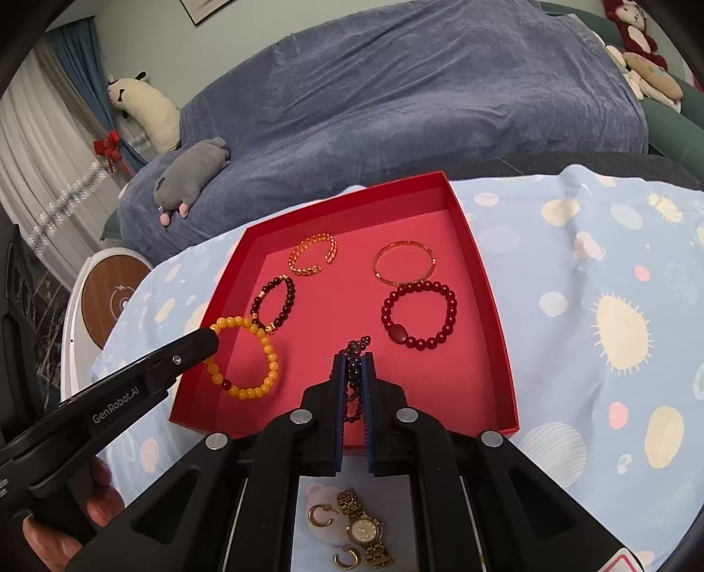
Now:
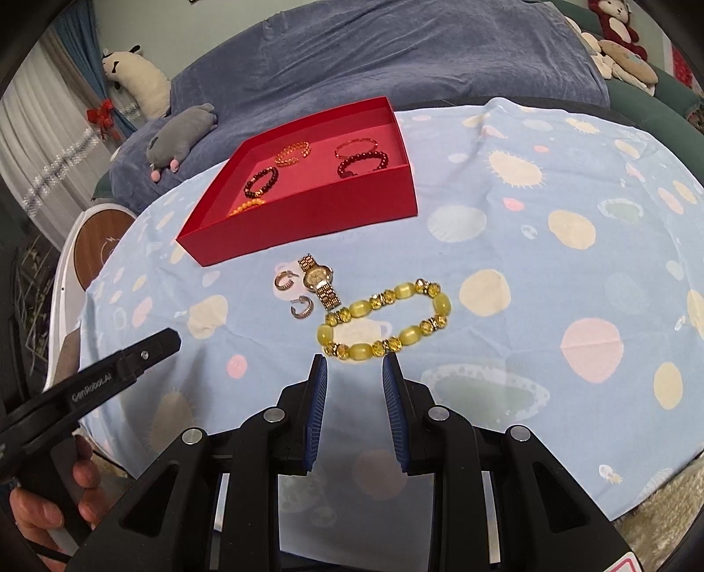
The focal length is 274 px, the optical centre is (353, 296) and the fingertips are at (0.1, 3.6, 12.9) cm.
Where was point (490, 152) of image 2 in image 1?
[596, 301]
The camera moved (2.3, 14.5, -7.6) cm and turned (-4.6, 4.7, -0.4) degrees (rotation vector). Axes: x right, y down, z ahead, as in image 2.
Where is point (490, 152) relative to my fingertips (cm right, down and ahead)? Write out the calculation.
In image 1: (596, 301)
Lens distortion: too large to triangulate
Estimated depth ≈ 23.3 cm
Right of the camera ≈ 14.5 cm
Down from the camera ≈ -15.2 cm
Offset = (right, down, depth) − fingertips = (14.5, -15.2, 23.3) − (0.1, 3.6, 12.9) = (14.4, -18.8, 10.4) cm
Is that point where the fingertips would close? no
